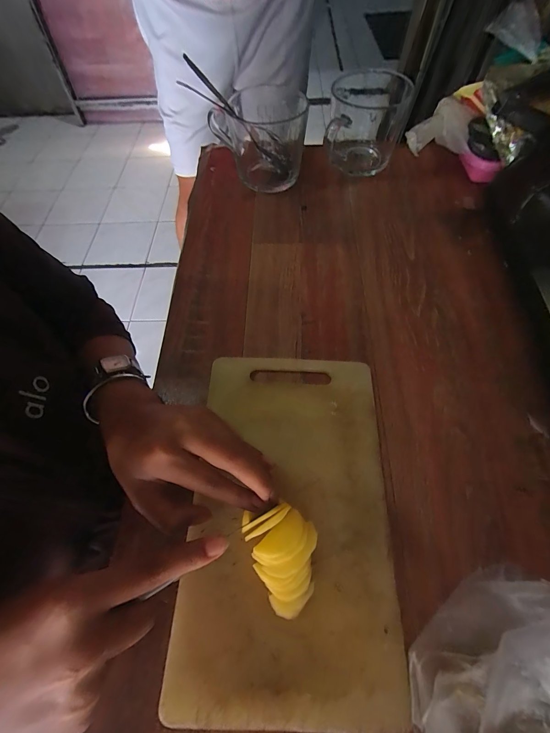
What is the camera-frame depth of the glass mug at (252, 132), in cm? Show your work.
Edge pixels: (263, 85), (263, 193)
Real size across the line of sight ≈ 14.5 cm
Apparent size = 193 - 85 = 108 px
Focal length ≈ 310 px
Distance from the camera = focal length × real size / apparent size = 310 × 14.5 / 108 = 41.6 cm
